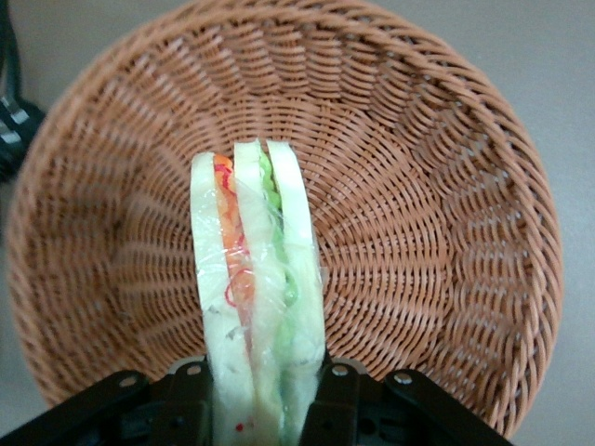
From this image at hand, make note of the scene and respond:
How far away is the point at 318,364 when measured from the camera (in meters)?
0.13

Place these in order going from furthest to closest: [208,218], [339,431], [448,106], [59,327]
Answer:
1. [59,327]
2. [448,106]
3. [208,218]
4. [339,431]

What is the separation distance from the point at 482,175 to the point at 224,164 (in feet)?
0.43

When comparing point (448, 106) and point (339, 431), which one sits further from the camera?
point (448, 106)

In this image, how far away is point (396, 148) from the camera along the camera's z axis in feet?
0.71

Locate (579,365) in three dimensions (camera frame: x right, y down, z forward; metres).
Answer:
(0.179, 0.088, 0.229)

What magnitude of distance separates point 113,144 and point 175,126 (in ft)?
0.12

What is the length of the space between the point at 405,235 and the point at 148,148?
0.555 feet

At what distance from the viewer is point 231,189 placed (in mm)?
158

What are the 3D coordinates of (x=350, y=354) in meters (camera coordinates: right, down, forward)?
(0.032, 0.079, 0.225)

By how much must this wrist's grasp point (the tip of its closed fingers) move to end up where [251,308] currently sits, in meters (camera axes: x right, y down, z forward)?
(-0.005, -0.023, -0.032)

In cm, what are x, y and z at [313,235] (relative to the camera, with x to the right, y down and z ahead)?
(0.6, 0.3, 15.2)

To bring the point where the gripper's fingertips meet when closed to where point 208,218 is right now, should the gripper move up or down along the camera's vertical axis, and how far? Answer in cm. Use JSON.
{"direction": "up", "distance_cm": 5.6}

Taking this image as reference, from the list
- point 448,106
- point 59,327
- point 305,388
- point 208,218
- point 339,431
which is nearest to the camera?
point 339,431

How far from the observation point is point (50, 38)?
0.25 m

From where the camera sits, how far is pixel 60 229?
0.692 feet

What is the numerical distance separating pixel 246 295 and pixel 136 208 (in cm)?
13.9

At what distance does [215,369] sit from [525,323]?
0.481 ft

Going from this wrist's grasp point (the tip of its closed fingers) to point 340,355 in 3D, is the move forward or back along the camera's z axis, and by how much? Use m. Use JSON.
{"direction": "forward", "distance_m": 0.062}

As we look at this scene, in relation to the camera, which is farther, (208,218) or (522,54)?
(522,54)

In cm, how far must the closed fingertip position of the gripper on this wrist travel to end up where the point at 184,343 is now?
10.0

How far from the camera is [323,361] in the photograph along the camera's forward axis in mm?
127

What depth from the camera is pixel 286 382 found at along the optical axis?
0.12 meters

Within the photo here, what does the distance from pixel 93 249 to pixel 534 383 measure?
0.26 metres

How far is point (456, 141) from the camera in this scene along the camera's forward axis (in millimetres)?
187

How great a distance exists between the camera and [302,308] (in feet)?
0.44

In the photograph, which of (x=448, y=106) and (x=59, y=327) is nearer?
(x=448, y=106)
